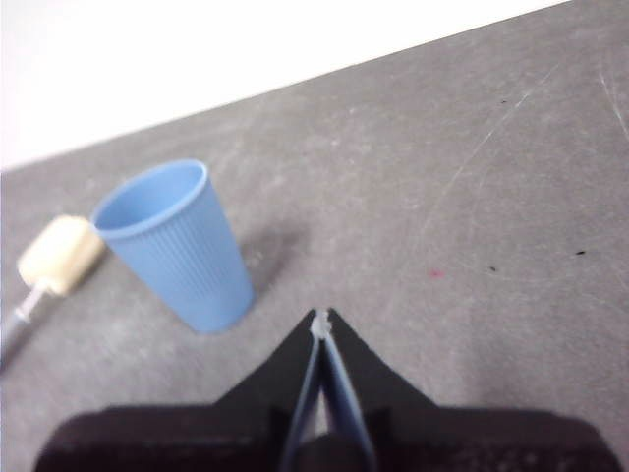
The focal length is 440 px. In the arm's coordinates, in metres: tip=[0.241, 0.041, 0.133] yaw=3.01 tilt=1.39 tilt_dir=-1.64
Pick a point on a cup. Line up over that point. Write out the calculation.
Cup: at (177, 242)
Going straight down, the gripper lands: below the picture
Error right in the picture: about -0.102 m
Error up in the picture: about 0.129 m
Picture right, in the arm's axes = (cos(yaw), sin(yaw)) = (cos(3.01), sin(3.01)) = (-0.991, 0.131)
Picture up, in the arm's axes = (-sin(yaw), cos(yaw)) = (-0.131, -0.991)
Move = error right * picture right + error up * picture up = -0.102 * (-0.991, 0.131) + 0.129 * (-0.131, -0.991) = (0.084, -0.141) m
New position = tip + move = (0.241, 0.041) + (0.084, -0.141) = (0.325, -0.100) m
Length of the move = sqrt(0.084^2 + (-0.141)^2) = 0.164 m
Lined up to begin with (within 0.02 m)? 0.164 >= 0.02, so no
